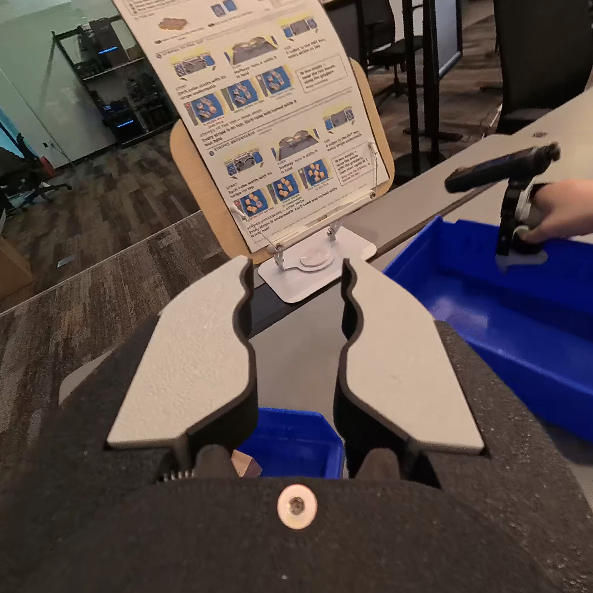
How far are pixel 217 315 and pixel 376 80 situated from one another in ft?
17.69

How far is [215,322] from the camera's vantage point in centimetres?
9.2

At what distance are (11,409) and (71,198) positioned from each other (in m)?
3.69

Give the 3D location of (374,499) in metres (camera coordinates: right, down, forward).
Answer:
(0.012, 0.031, 0.052)

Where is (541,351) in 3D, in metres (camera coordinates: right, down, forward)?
(0.317, 0.069, 0.419)

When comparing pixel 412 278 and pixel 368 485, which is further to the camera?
pixel 412 278

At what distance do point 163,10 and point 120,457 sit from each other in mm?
596

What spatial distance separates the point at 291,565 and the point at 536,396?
1.299 feet

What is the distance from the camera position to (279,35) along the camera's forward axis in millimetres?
470

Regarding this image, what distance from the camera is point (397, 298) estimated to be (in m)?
0.10

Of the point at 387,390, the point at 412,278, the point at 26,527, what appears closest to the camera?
the point at 26,527

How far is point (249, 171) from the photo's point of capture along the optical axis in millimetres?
484

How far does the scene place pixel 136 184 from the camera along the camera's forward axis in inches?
158.78

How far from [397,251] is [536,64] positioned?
3.998ft

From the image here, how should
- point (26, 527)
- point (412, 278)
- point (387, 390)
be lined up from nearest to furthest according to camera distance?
point (26, 527) < point (387, 390) < point (412, 278)

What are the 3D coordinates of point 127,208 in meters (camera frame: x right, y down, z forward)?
(-1.825, -0.965, 3.479)

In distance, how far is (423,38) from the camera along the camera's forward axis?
2159 millimetres

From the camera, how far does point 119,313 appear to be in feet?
6.78

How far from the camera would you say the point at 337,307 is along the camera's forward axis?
58.0cm

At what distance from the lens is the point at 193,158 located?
458mm

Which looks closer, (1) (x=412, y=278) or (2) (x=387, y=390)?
(2) (x=387, y=390)

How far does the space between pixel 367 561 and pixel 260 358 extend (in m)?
0.51
